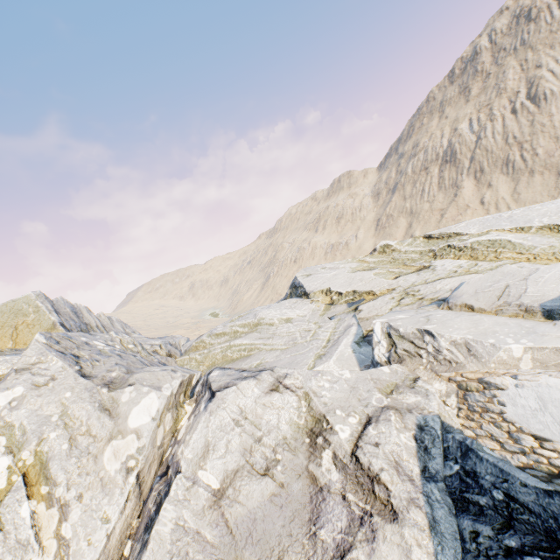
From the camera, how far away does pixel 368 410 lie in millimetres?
5852

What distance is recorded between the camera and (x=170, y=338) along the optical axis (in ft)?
77.6

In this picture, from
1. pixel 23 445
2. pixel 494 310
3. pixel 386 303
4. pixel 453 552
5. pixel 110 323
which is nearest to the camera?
pixel 453 552

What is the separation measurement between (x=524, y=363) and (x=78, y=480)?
9.25m

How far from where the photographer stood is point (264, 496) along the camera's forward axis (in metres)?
5.09

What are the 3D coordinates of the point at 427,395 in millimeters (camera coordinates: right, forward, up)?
(3205, 6086, -2520)

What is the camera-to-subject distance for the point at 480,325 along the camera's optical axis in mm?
7148

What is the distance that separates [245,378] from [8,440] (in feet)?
16.3

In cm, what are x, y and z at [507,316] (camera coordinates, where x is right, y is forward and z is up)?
(647, 795, -103)

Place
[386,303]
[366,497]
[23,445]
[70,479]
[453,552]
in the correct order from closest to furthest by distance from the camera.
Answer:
[453,552], [366,497], [70,479], [23,445], [386,303]

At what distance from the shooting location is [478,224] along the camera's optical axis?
14680mm

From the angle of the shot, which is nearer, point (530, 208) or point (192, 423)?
point (192, 423)

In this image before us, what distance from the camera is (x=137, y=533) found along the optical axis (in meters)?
5.32

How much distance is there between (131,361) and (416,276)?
1224cm

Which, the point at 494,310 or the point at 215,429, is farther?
the point at 494,310

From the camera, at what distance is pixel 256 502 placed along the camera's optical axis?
5.03 m

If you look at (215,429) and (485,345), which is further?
(485,345)

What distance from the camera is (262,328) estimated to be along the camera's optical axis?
14.3m

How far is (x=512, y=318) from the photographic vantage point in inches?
298

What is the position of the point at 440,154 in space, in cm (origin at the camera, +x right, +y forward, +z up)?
(3287, 5731, 2570)

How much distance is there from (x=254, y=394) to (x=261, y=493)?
178 cm

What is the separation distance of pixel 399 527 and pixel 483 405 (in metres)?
3.37

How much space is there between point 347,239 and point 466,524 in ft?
220
